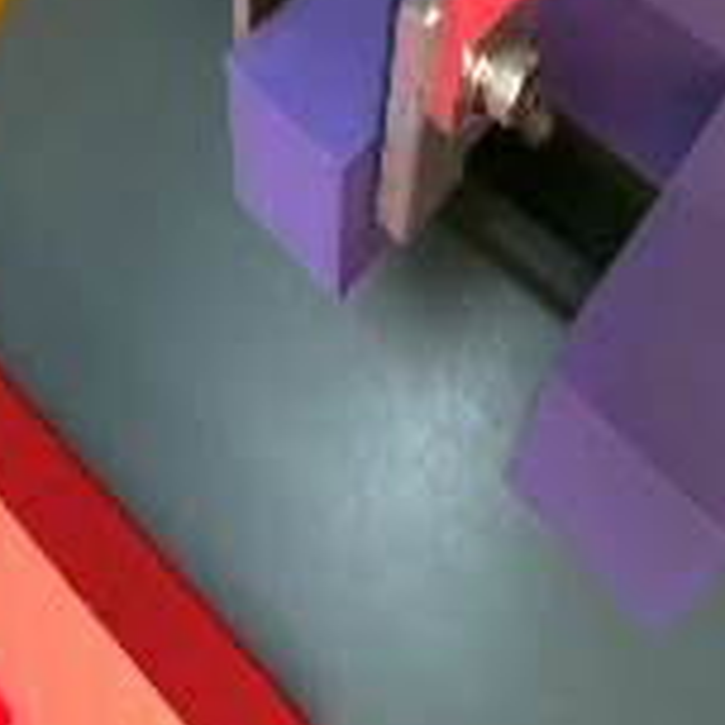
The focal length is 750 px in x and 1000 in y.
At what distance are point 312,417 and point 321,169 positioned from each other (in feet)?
0.362

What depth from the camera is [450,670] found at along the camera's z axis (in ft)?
0.752

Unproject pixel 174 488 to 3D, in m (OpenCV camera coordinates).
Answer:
(-0.064, 0.032, 0.250)

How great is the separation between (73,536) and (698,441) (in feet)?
0.557

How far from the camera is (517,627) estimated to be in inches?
8.89

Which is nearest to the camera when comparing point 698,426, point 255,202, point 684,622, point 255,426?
point 698,426

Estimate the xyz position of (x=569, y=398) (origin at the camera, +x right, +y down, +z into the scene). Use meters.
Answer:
(0.032, 0.004, 0.122)

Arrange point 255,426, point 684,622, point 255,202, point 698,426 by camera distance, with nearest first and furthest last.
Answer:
1. point 698,426
2. point 255,202
3. point 684,622
4. point 255,426

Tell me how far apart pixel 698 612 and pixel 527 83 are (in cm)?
14.6

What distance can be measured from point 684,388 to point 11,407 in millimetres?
213

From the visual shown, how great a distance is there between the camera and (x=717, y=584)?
216 mm

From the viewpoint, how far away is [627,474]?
4.73 inches

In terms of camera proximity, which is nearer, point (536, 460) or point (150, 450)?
point (536, 460)

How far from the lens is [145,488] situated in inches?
9.93

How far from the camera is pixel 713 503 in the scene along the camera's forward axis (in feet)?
0.374

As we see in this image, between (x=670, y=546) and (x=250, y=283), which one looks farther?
(x=250, y=283)

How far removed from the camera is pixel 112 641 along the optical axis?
0.634 feet

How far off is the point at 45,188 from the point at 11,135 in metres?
0.023

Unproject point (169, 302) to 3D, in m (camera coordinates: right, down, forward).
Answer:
(-0.067, -0.016, 0.254)

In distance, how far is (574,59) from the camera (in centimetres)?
18.2

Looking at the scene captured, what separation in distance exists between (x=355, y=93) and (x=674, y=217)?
0.060 metres

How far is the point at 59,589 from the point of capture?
0.197 m

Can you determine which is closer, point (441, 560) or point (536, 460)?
point (536, 460)
